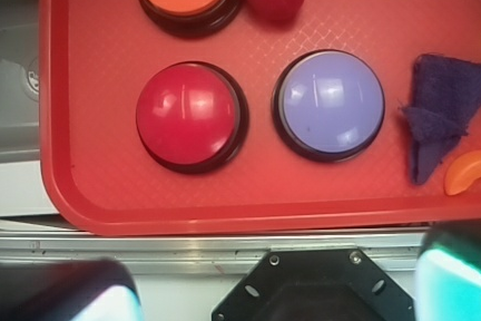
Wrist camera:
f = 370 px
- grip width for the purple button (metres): 0.082
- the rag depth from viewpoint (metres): 0.280
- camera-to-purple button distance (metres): 0.266
